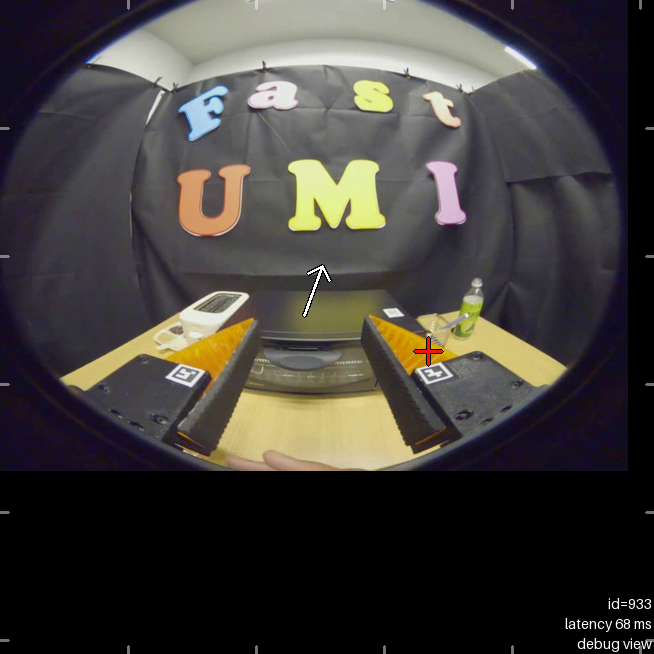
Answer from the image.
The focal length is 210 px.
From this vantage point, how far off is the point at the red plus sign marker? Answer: 8.3 cm
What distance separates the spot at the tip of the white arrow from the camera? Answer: 70.9 cm
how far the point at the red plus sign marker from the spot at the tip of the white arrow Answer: 62.8 cm
